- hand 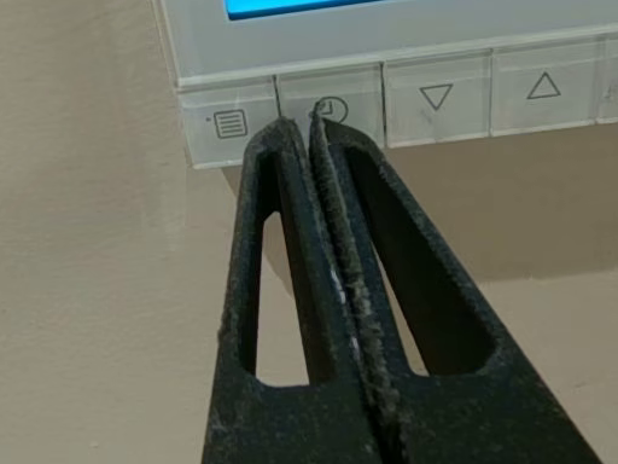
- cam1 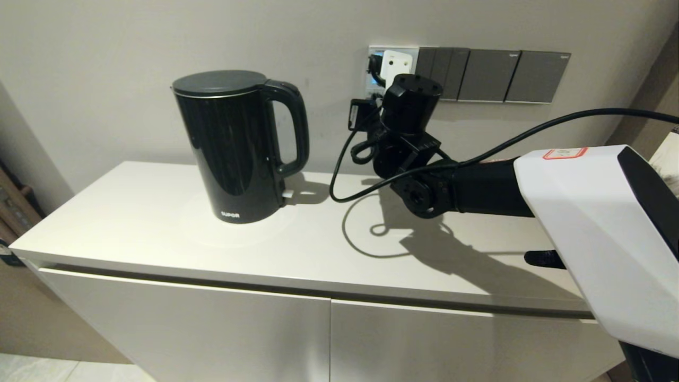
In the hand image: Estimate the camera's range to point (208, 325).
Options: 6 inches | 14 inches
6 inches

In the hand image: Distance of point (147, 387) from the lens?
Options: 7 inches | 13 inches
7 inches

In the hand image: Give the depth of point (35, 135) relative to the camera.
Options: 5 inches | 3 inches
5 inches

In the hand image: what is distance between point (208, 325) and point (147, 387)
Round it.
1 inch

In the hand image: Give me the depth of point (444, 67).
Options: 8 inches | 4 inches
4 inches

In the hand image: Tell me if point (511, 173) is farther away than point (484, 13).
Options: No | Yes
Yes

